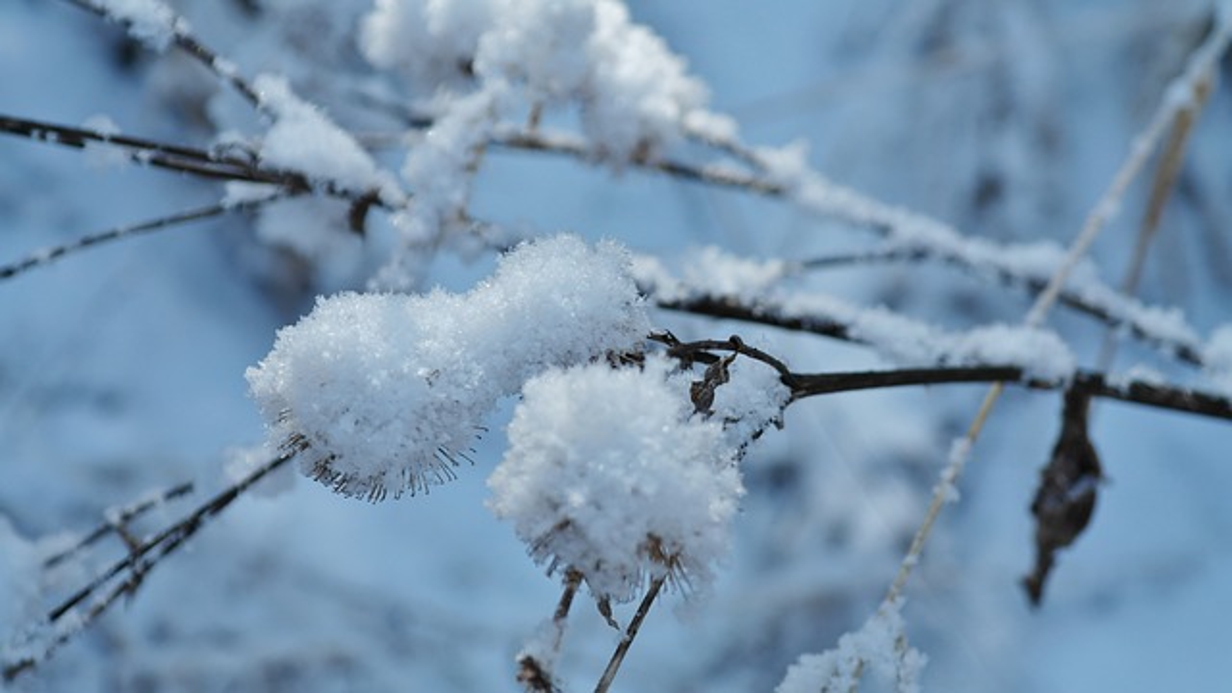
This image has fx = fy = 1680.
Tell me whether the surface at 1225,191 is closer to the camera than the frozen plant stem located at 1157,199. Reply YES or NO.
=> NO.
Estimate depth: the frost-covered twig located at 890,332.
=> 22 centimetres or so.
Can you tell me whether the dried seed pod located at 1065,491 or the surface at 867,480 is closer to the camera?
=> Going with the dried seed pod located at 1065,491.
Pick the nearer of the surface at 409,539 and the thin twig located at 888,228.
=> The thin twig located at 888,228 sits closer.
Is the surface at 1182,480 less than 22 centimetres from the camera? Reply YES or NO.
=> NO.
